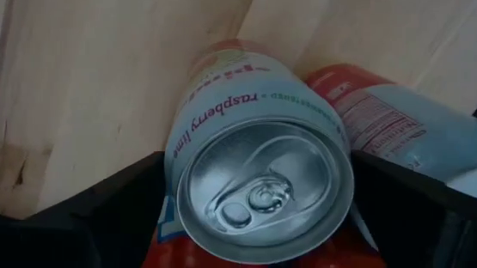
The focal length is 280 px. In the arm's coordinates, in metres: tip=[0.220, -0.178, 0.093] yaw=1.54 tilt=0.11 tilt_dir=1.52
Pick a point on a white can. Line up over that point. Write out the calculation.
White can: pixel (258, 165)
Going straight down, the gripper lands at: (254, 165)
Gap right in the picture ~ -0.002 m
Gap up in the picture ~ 0.010 m
Picture right, in the arm's axes = (cos(yaw), sin(yaw)) = (cos(1.54), sin(1.54)) = (0.031, 1.000)
Picture up, in the arm's axes = (-sin(yaw), cos(yaw)) = (-1.000, 0.031)
Move = gap right * picture right + gap up * picture up = -0.002 * (0.031, 1.000) + 0.010 * (-1.000, 0.031) = (-0.010, -0.002) m
New position = tip + move = (0.220, -0.178) + (-0.010, -0.002) = (0.210, -0.180) m
Length of the move = sqrt((-0.010)**2 + (-0.002)**2) = 0.010 m
Lined up to begin with (within 0.02 m)? 0.010 < 0.02, so yes
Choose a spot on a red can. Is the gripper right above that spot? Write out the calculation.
Red can: pixel (382, 122)
Going straight down, the gripper lands at: (254, 165)
Gap right in the picture ~ 0.055 m
Gap up in the picture ~ 0.014 m
Picture right, in the arm's axes = (cos(yaw), sin(yaw)) = (cos(1.54), sin(1.54)) = (0.031, 1.000)
Picture up, in the arm's axes = (-sin(yaw), cos(yaw)) = (-1.000, 0.031)
Move = gap right * picture right + gap up * picture up = 0.055 * (0.031, 1.000) + 0.014 * (-1.000, 0.031) = (-0.012, 0.055) m
New position = tip + move = (0.220, -0.178) + (-0.012, 0.055) = (0.208, -0.123) m
Length of the move = sqrt((-0.012)**2 + 0.055**2) = 0.056 m
Lined up (within 0.02 m)? 0.056 >= 0.02, so no
